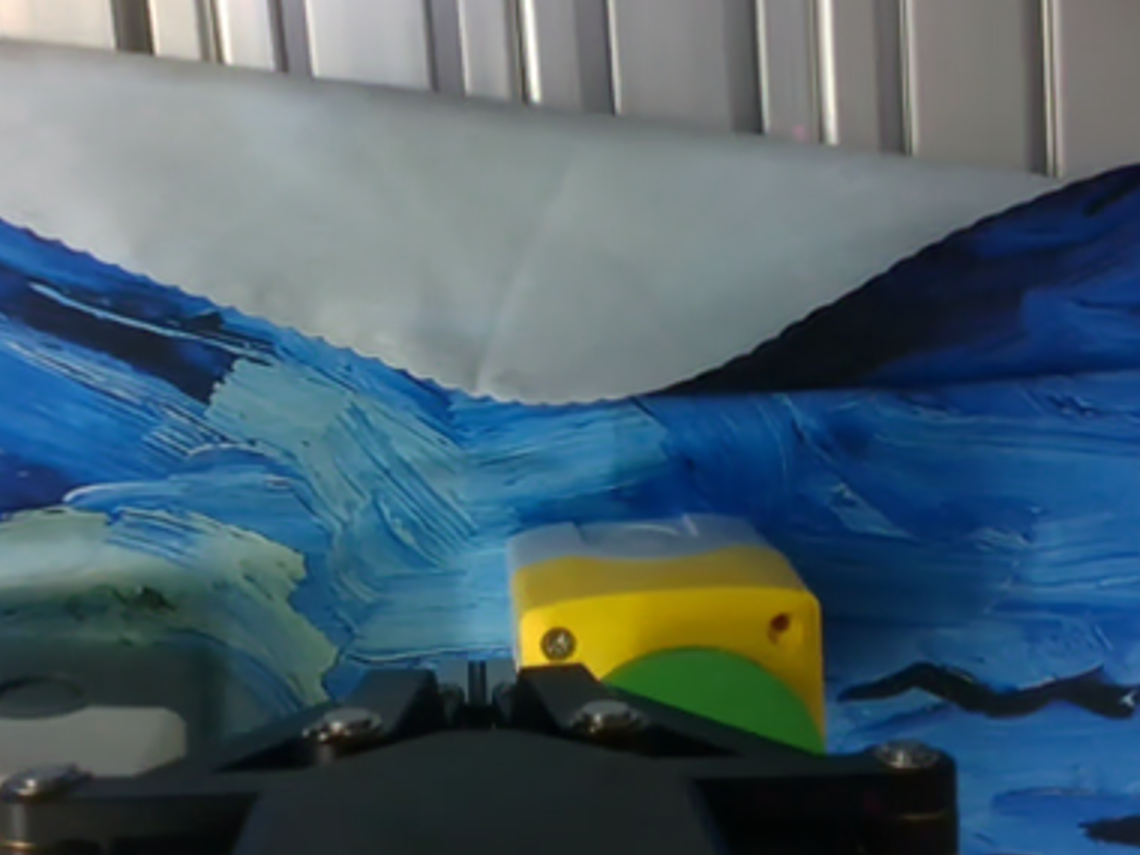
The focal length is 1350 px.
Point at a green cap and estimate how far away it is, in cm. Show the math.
Location: (703, 682)
Endpoints: (639, 660), (812, 717)
Size in the image = √((812 − 639)² + (717 − 660)²) = 182 px
Physical size ≈ 4.0 cm
Depth = focal length × physical size / size in the image = 1350 × 4.0 / 182 = 29.7 cm
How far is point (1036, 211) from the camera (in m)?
0.350
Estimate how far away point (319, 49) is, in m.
0.356
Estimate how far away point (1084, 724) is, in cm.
39.1
